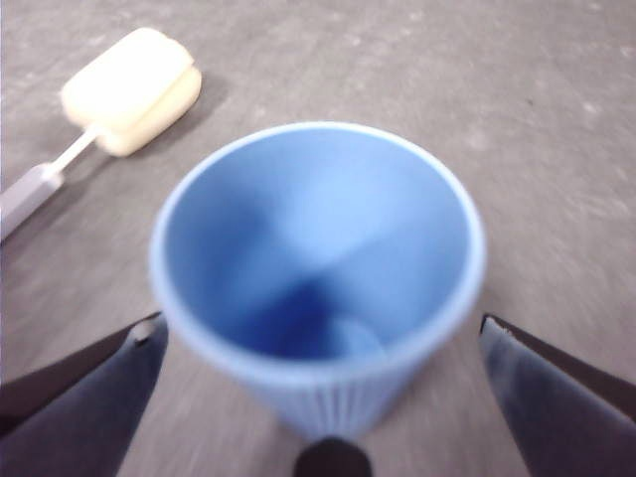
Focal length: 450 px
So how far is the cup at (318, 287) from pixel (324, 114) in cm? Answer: approx. 16.4 cm
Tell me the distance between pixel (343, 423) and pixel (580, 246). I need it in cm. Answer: approx. 16.3 cm
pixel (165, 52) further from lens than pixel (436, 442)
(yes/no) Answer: yes
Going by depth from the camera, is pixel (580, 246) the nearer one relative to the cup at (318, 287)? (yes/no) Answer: no
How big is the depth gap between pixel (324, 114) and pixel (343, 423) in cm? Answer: approx. 16.0 cm
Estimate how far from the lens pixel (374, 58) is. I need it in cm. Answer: approx. 34.6 cm
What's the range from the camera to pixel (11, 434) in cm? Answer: approx. 7.2 cm
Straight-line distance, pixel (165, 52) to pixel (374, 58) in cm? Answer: approx. 15.5 cm
